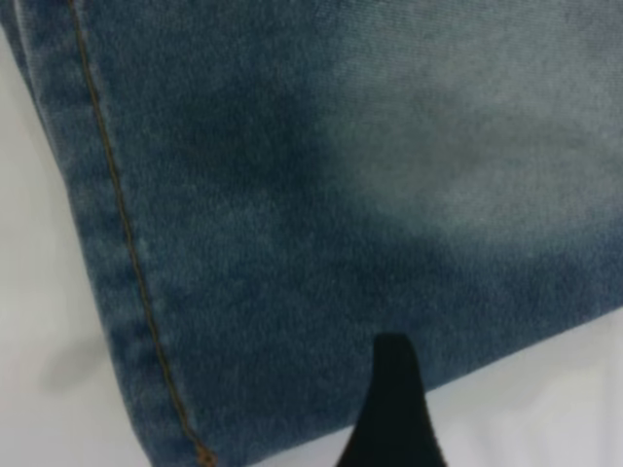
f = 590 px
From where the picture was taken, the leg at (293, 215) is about 0.178 meters away.
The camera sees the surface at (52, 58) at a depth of 0.175 meters.
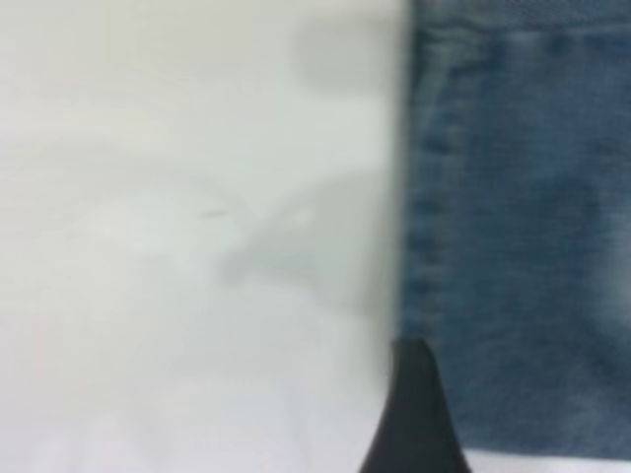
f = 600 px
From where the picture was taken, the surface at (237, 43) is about 0.322 meters away.
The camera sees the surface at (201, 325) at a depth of 0.330 meters.
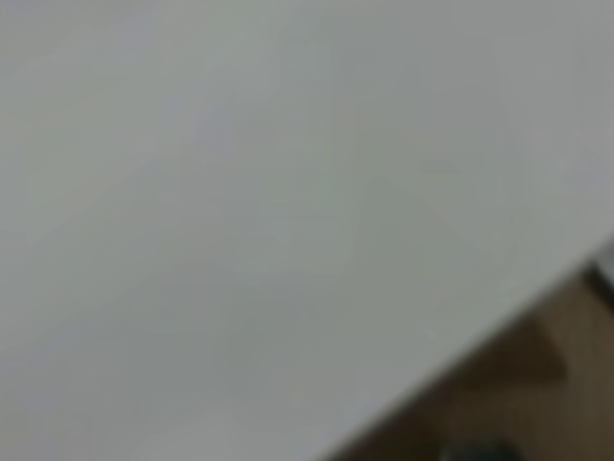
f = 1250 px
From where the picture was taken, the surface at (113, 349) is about 0.451 meters away.
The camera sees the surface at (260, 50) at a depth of 0.519 meters.
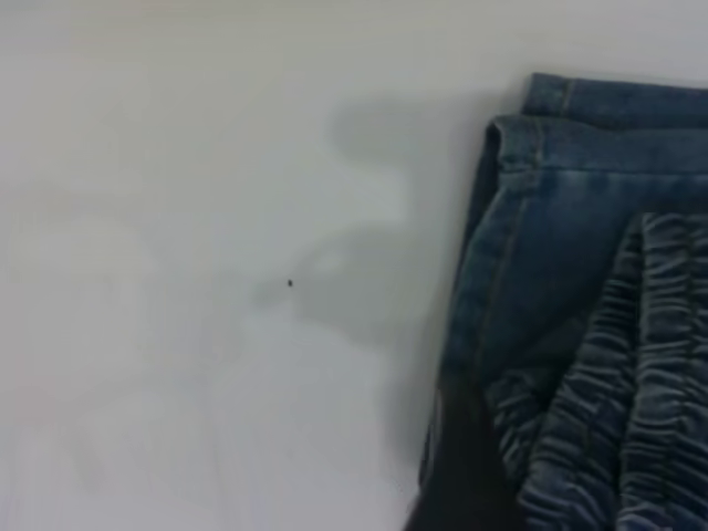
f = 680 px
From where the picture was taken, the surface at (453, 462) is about 0.097 meters away.
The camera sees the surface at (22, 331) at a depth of 0.418 meters.
